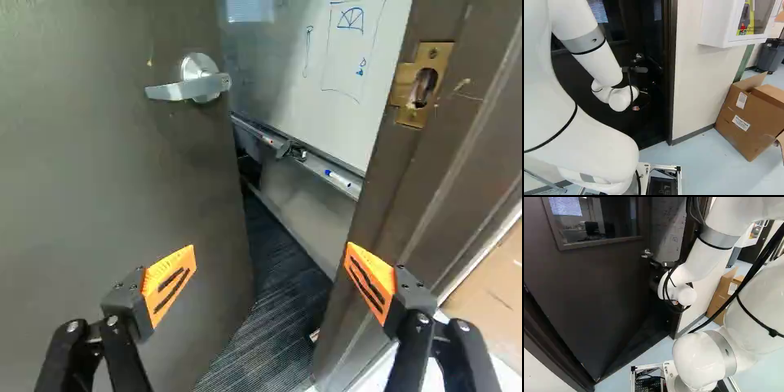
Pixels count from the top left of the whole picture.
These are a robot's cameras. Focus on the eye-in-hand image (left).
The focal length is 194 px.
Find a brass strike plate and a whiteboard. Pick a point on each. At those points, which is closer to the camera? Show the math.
Brass strike plate: pixel (422, 86), depth ≈ 18.0 cm
Whiteboard: pixel (352, 73), depth ≈ 55.8 cm
Comparison: 18.0 < 55.8
Closer to the camera: brass strike plate
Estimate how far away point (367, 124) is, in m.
0.564
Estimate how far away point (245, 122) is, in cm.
134.9
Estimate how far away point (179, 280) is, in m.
0.152
